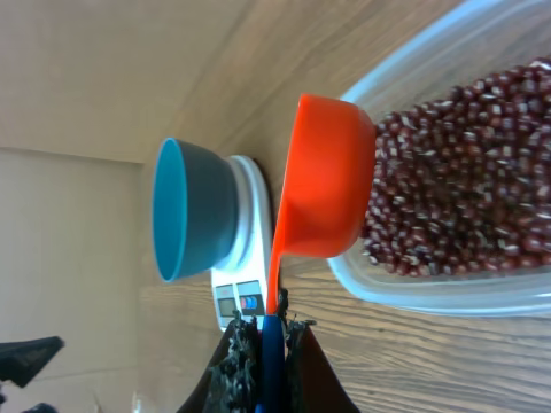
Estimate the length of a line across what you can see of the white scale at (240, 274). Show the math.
Real span: about 18.2 cm
Edge pixels: (237, 309), (249, 159)
Span in pixels = sqrt((249 - 237)^2 + (309 - 159)^2) = 150 px
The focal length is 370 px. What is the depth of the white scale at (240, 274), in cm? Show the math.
Distance from the camera = focal length * real span / span in pixels = 370 * 18.2 / 150 = 44.9 cm
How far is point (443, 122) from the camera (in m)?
0.19
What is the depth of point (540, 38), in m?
0.15
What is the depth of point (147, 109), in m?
0.81
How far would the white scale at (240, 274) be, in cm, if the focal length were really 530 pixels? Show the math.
Distance from the camera = focal length * real span / span in pixels = 530 * 18.2 / 150 = 64.3 cm
